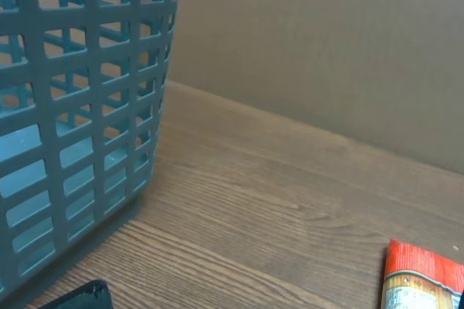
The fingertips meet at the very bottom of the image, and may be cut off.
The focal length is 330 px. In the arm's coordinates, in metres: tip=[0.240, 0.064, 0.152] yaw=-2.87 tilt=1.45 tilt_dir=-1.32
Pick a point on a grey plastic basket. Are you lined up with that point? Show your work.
Grey plastic basket: at (61, 60)
Going straight down, the gripper lands: below the image
Gap right in the image ≈ -0.119 m
Gap up in the image ≈ 0.115 m
Image right, in the arm's axes = (cos(yaw), sin(yaw)) = (cos(-2.87), sin(-2.87)) = (-0.963, -0.268)
Image up, in the arm's axes = (-sin(yaw), cos(yaw)) = (0.268, -0.963)
Move = gap right × image right + gap up × image up = -0.119 × (-0.963, -0.268) + 0.115 × (0.268, -0.963) = (0.145, -0.079) m
Goal = tip + move = (0.240, 0.064) + (0.145, -0.079) = (0.385, -0.015) m
Distance to move = √(0.145² + (-0.079)²) = 0.165 m
Lined up (within 0.02 m)? 0.165 ≥ 0.02, so no
